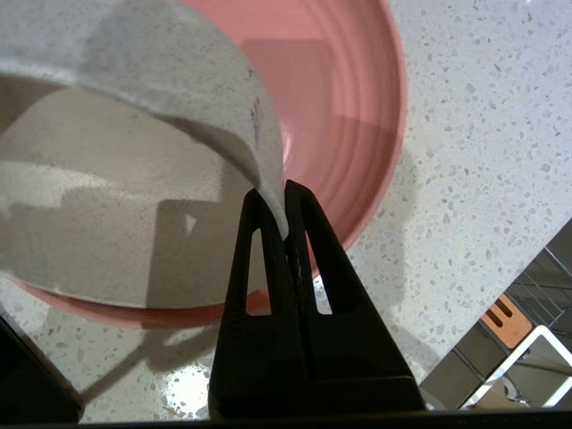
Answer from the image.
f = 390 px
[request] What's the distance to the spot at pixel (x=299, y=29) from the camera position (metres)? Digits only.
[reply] 0.190
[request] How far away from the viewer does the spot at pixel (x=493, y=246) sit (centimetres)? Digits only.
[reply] 20.0
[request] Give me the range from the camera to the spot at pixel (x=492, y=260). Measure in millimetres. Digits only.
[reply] 199
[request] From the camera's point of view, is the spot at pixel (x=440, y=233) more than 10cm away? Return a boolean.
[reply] True
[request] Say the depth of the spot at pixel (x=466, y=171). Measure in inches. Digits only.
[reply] 8.0
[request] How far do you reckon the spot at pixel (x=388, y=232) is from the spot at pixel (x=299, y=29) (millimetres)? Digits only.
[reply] 108
